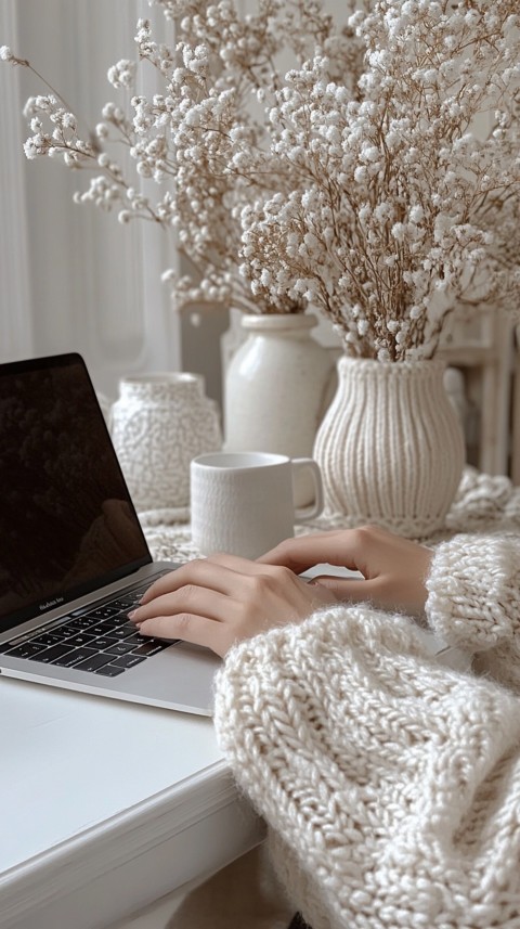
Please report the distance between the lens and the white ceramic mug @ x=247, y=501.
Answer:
Its depth is about 145 cm.
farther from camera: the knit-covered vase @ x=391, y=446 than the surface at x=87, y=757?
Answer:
Yes.
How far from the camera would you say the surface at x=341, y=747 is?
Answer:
Depth: 109 cm.
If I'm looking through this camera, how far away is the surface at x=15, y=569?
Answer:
Estimated at 129 cm.
